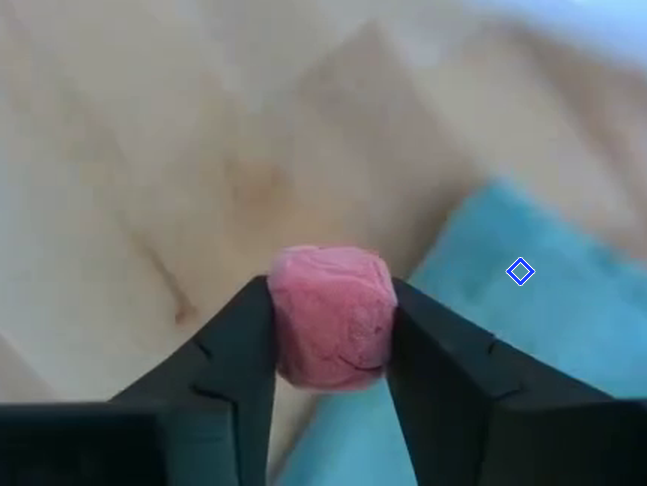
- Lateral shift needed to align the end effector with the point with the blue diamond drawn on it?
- 5.3 cm right
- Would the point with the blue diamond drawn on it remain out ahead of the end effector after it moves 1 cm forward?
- yep
